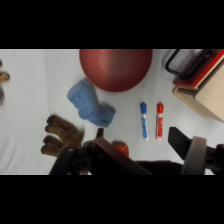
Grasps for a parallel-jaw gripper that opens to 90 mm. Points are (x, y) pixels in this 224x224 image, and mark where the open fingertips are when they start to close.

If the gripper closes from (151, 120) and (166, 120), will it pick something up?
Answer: Yes

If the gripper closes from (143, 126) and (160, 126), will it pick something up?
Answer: No

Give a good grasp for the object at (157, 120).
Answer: [[153, 122], [164, 121]]

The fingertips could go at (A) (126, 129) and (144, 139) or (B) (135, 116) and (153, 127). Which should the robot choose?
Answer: B

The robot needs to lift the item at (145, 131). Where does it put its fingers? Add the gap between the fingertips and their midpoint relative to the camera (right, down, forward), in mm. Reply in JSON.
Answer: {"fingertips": [[138, 122], [150, 121]], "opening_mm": 39, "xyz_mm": [103, 28, 391]}

